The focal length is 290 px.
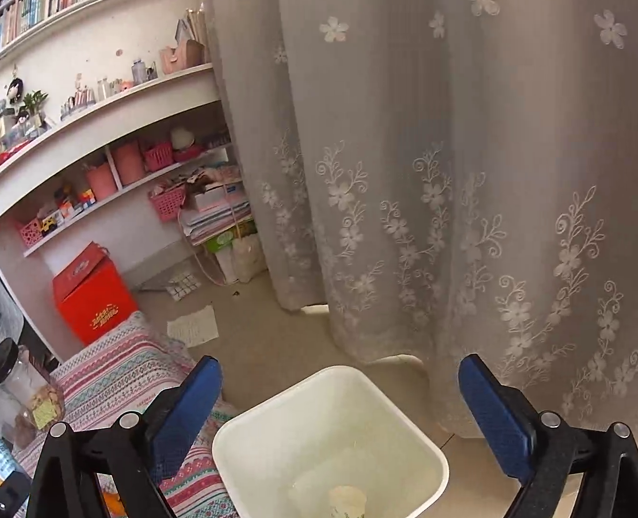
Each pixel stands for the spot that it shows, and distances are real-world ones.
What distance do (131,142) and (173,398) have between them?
3.655 ft

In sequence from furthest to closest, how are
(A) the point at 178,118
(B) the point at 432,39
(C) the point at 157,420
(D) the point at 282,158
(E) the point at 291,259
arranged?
1. (A) the point at 178,118
2. (E) the point at 291,259
3. (D) the point at 282,158
4. (B) the point at 432,39
5. (C) the point at 157,420

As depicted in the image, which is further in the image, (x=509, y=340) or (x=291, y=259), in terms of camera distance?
(x=291, y=259)

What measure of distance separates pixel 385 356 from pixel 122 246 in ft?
3.774

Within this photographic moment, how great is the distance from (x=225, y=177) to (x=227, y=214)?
123 millimetres

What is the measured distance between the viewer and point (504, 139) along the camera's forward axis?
193 millimetres

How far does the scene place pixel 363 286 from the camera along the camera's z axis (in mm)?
520

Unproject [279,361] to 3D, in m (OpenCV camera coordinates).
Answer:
(-0.106, 0.265, 0.726)

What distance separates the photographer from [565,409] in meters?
0.259

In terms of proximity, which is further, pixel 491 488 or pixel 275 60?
pixel 275 60

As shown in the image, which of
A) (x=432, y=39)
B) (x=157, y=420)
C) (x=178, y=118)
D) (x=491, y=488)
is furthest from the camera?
(x=178, y=118)

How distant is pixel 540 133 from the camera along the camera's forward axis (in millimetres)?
171

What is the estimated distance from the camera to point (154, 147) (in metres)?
0.922

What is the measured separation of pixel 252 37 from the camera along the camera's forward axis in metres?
0.467

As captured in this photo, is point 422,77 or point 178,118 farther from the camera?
point 178,118

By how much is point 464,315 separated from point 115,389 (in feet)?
1.828

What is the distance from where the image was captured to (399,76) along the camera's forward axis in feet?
1.046

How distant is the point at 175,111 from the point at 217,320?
0.659 m

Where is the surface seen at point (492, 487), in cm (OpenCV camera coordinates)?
(31.4, 42.1, 34.8)

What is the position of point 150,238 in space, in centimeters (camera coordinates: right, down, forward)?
(-75.4, -10.1, 116.0)

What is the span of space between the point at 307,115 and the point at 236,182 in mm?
575

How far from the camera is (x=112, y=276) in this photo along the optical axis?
785mm

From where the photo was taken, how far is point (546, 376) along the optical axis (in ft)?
0.994
